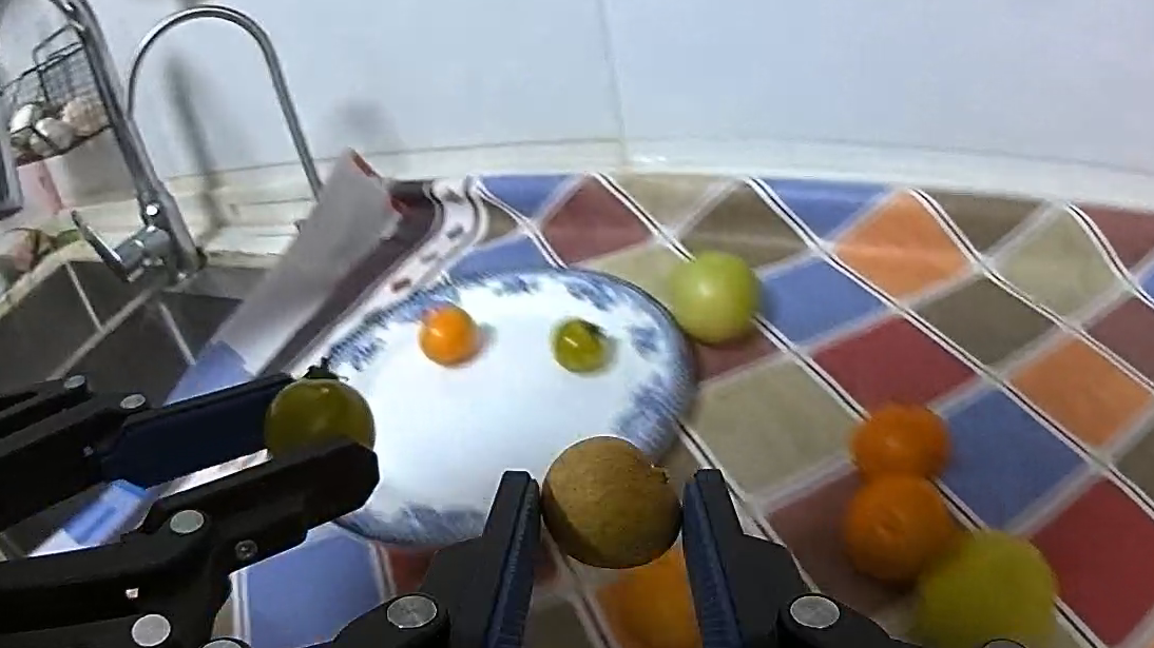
> From this photo, how wide is the large green fruit at (715, 290) (metres)?
0.048 m.
> In terms of depth, which comes first from the camera: the small orange fruit at (897, 528) or the large green fruit at (715, 290)?
The small orange fruit.
